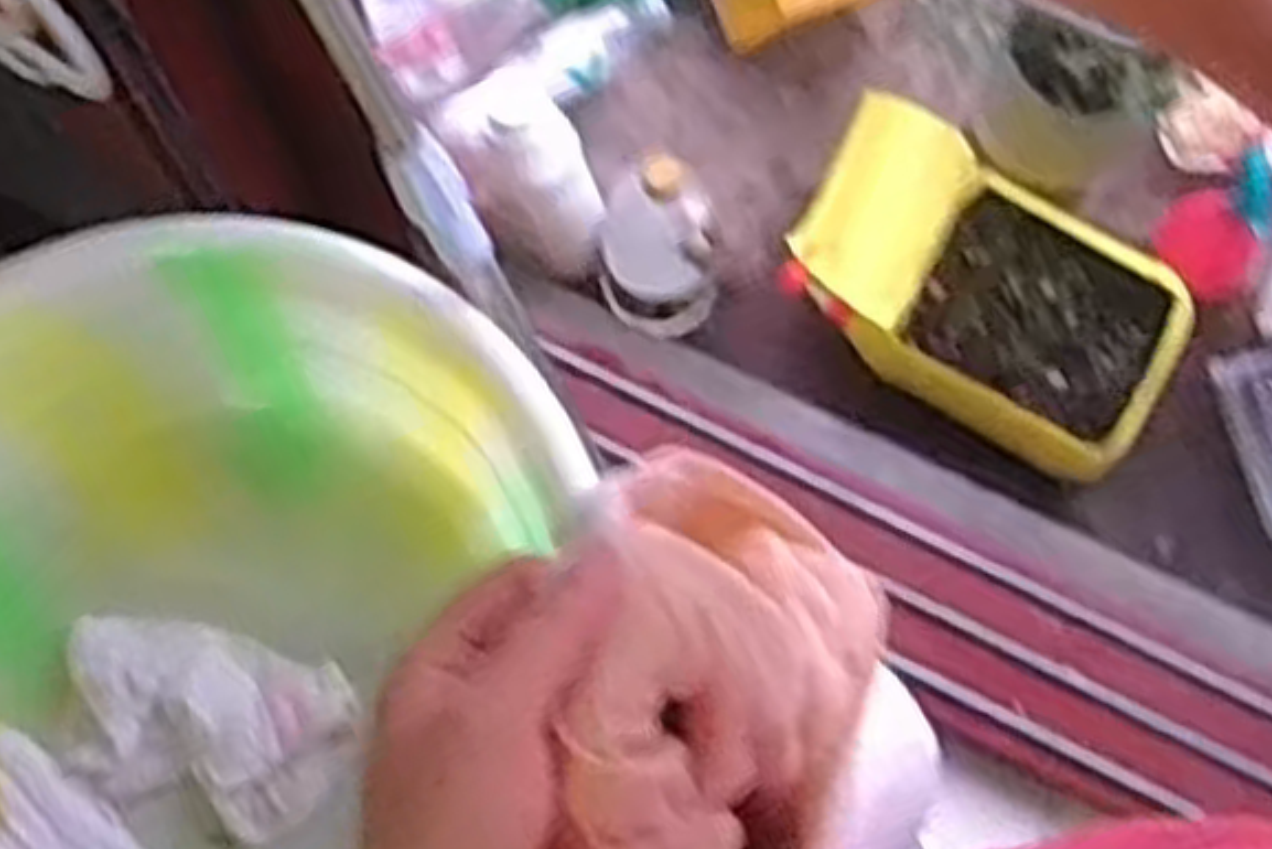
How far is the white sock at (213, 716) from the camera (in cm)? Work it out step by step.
Endpoints: (66, 643), (358, 734)
Actual size ~ 18.0 cm
Apparent size = sqrt((358 - 66)**2 + (734 - 643)**2) = 306 px
Focal length ~ 1580 px
Distance = focal length * actual size / apparent size = 1580 * 18.0 / 306 = 92.9 cm
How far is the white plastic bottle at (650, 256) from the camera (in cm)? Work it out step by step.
Endpoints: (658, 151), (658, 338)
Actual size ~ 16.5 cm
Apparent size = 338 - 151 = 187 px
Distance = focal length * actual size / apparent size = 1580 * 16.5 / 187 = 139.4 cm
